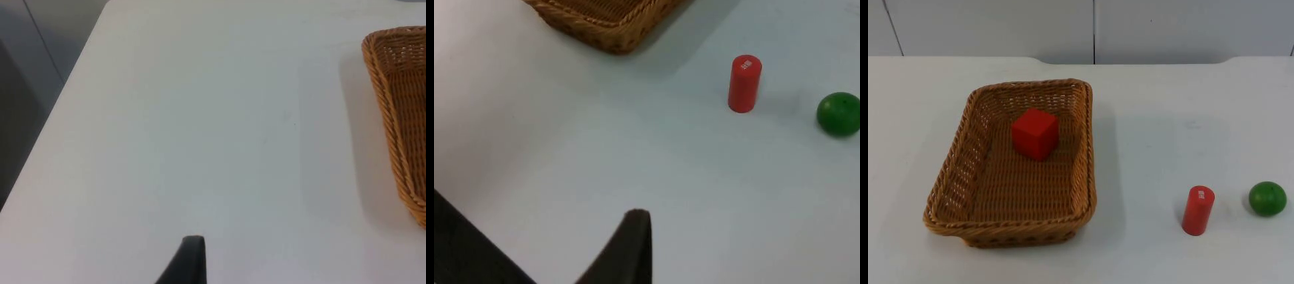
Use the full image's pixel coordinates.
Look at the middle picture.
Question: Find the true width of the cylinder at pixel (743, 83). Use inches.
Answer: 1.1

